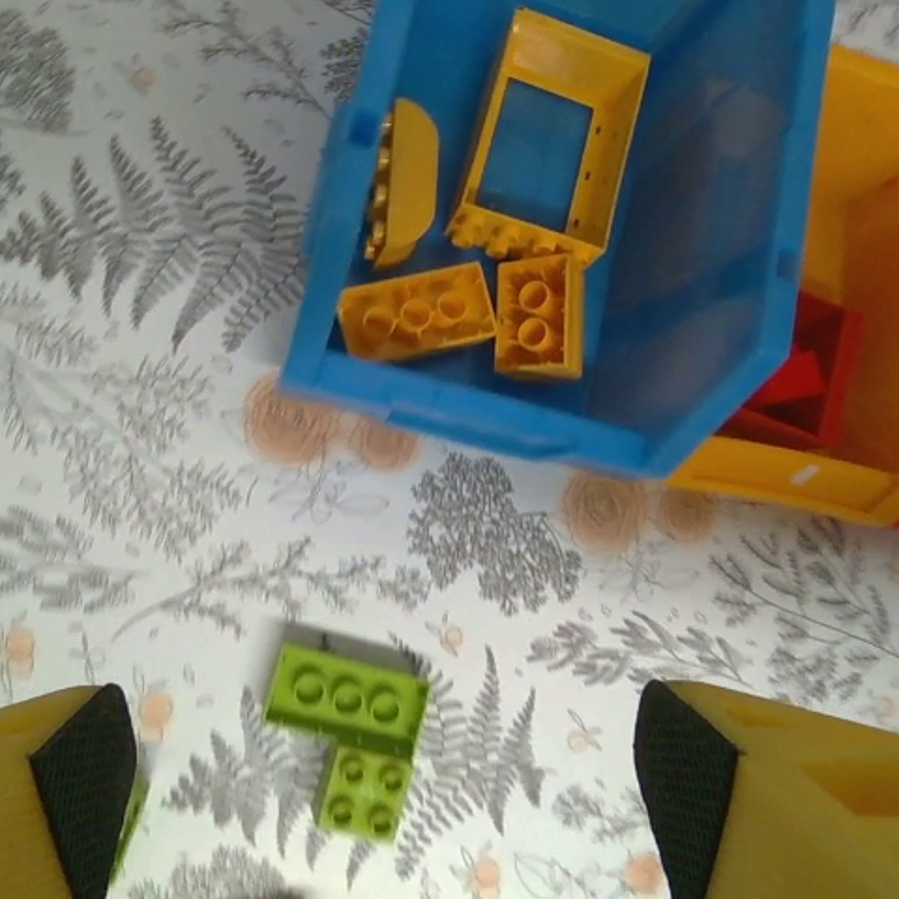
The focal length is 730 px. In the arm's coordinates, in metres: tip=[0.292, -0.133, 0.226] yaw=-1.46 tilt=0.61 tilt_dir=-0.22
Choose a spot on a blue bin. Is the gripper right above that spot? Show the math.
Blue bin: pixel (551, 422)
Spot straight below the gripper: (266, 599)
Offset right in the picture ≈ 0.101 m
Offset up in the picture ≈ 0.066 m
Picture right, in the arm's axes = (cos(yaw), sin(yaw)) = (cos(-1.46), sin(-1.46)) = (0.111, -0.994)
Picture up, in the arm's axes = (-sin(yaw), cos(yaw)) = (0.994, 0.111)
Move = offset right · picture right + offset up · picture up = 0.101 · (0.111, -0.994) + 0.066 · (0.994, 0.111) = (0.077, -0.093) m
Goal = tip + move = (0.292, -0.133) + (0.077, -0.093) = (0.369, -0.226) m
Length of the move = √(0.077² + (-0.093)²) = 0.121 m
Lined up (within 0.02 m)? 0.121 ≥ 0.02, so no
